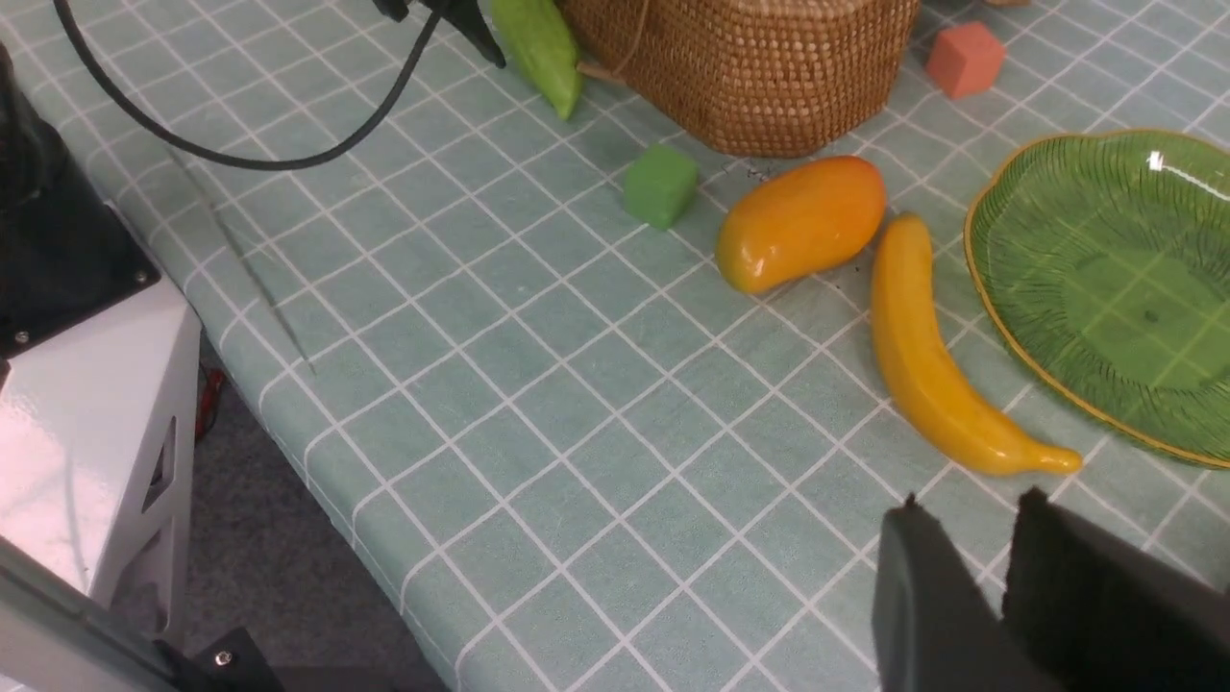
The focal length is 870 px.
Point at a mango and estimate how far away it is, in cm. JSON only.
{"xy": [800, 224], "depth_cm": 51.1}
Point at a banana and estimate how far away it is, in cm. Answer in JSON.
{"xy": [949, 414], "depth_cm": 46.2}
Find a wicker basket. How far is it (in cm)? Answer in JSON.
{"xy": [766, 73], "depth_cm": 54.6}
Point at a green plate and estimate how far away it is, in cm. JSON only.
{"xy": [1099, 212], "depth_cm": 58.4}
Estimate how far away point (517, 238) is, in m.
0.565
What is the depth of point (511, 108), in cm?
63.7
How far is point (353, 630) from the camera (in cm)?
120.1
